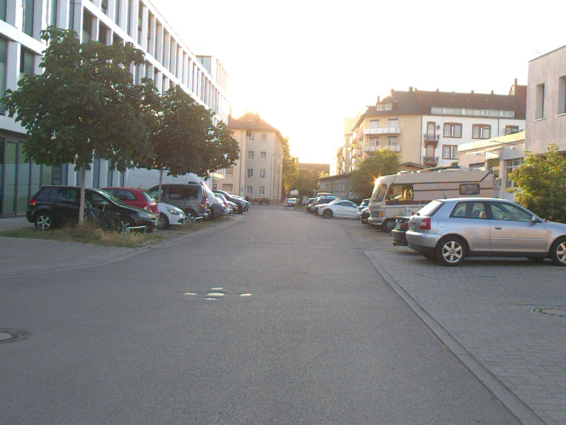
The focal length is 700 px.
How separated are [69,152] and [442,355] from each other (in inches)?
638

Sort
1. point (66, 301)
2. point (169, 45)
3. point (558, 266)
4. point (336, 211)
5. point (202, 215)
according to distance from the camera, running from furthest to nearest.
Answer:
point (169, 45), point (336, 211), point (202, 215), point (558, 266), point (66, 301)

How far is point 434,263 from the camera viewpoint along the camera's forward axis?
15.2 m

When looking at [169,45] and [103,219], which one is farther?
[169,45]

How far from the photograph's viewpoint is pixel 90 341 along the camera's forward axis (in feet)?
23.4

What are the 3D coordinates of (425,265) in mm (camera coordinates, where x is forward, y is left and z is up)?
(14781, -2981, -1059)

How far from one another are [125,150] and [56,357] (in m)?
13.9

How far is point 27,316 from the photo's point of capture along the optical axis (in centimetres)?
846

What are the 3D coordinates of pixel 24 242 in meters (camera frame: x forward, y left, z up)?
(18.31, 6.71, -0.73)

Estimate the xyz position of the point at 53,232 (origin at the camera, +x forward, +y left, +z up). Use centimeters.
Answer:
(2063, 673, -56)

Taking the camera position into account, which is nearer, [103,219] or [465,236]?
[465,236]

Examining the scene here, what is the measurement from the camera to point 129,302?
379 inches

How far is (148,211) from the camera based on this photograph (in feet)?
75.5

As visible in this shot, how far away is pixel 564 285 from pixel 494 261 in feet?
12.0

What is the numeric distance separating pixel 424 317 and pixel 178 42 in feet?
186

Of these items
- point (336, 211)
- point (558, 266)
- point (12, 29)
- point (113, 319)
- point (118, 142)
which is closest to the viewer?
point (113, 319)

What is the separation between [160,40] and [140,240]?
122ft

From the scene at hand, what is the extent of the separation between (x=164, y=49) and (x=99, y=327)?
169ft

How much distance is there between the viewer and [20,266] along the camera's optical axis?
13948 millimetres

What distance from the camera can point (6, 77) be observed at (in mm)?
27630

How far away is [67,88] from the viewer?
18.8m

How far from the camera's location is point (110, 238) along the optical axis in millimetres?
19888

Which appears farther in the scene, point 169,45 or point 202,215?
point 169,45
